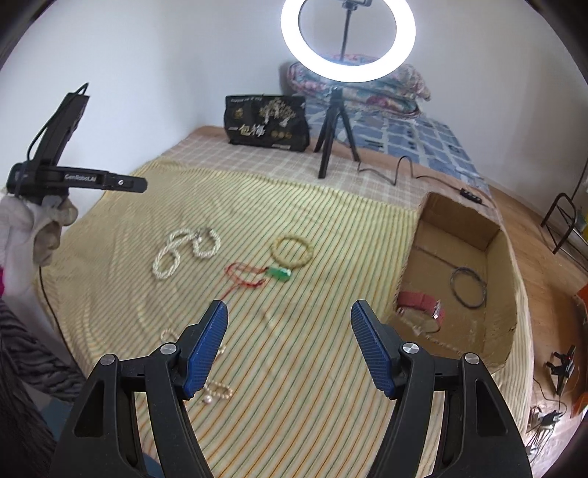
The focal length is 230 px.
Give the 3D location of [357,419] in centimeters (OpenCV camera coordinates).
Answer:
(6.7, 17.2, 16.6)

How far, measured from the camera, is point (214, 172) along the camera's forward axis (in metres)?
0.464

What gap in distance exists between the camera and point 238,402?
18.2 cm

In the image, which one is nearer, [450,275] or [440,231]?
[450,275]

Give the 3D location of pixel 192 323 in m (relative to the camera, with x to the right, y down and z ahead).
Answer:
(-0.116, 0.093, 0.242)

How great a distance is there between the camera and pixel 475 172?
59.8 cm

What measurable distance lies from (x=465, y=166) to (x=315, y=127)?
59.0 cm

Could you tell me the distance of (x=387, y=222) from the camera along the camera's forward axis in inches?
14.07

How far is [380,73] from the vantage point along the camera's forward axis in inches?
12.05

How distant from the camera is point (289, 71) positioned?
3.074 ft

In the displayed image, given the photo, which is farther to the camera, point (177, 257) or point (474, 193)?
point (474, 193)

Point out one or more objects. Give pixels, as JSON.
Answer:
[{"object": "cardboard box", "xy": [503, 250]}]

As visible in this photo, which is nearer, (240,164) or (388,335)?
(388,335)

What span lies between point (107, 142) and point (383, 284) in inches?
26.58

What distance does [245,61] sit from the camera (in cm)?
71.9

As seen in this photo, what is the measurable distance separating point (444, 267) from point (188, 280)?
37.2cm

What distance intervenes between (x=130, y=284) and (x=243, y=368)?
0.692 feet

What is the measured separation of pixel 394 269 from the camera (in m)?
0.291
